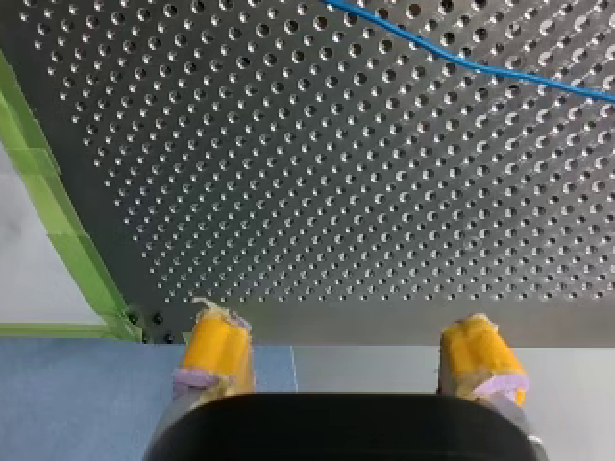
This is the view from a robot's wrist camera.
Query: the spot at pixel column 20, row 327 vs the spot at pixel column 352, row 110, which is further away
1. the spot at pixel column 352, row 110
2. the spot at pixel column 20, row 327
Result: 2. the spot at pixel column 20, row 327
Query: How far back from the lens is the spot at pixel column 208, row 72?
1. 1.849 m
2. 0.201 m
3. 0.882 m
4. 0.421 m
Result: 4. 0.421 m
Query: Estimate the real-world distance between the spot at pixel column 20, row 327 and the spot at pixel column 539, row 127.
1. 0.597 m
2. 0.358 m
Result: 1. 0.597 m
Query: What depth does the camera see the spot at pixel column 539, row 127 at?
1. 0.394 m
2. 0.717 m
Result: 1. 0.394 m
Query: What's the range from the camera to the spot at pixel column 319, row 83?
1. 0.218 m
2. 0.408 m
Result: 2. 0.408 m
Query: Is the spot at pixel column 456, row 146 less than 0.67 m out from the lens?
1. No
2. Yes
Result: 2. Yes
